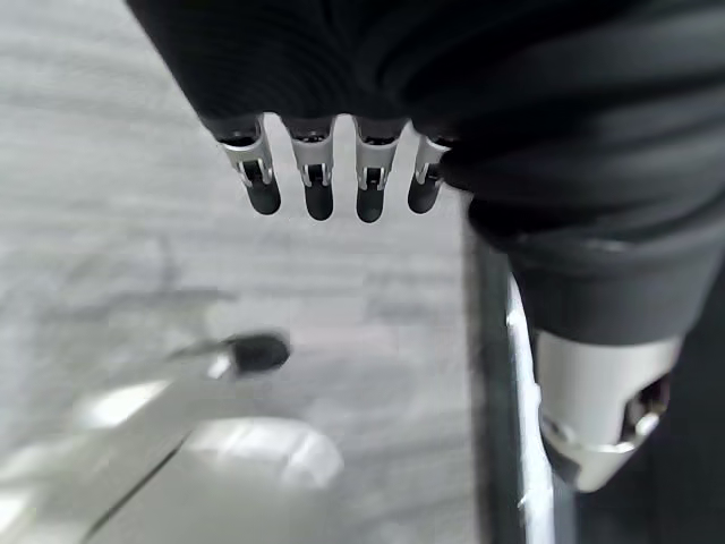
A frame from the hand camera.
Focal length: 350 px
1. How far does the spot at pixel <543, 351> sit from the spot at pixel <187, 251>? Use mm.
608 mm
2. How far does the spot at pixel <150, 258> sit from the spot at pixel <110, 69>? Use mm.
309 mm
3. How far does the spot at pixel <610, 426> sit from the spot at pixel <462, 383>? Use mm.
737 mm
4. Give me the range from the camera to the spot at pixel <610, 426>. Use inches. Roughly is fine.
3 in
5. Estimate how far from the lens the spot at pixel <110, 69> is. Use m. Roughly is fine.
0.56 m
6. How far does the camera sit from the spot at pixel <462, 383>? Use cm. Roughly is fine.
78 cm
